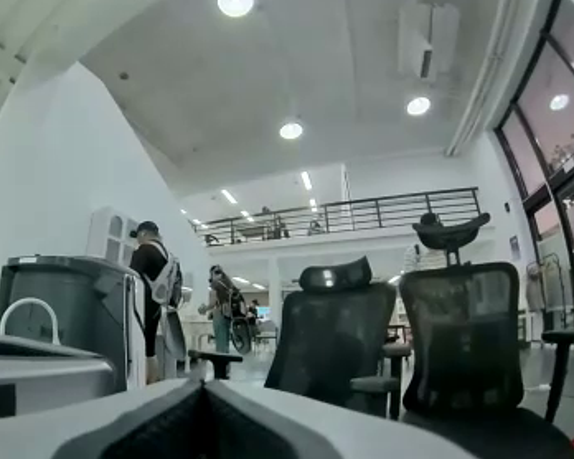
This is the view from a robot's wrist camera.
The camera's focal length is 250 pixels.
How far does the camera sit from the surface at (x=149, y=139)? Reply in plain English. -> That's 5.94 m.
hey which is further back, the surface at (x=7, y=238) or the surface at (x=177, y=118)
Reply in plain English. -> The surface at (x=177, y=118) is farther.
How far is the surface at (x=268, y=160) from where the picture was taken? Reply in plain English. -> The camera is 7.09 m from the surface at (x=268, y=160).
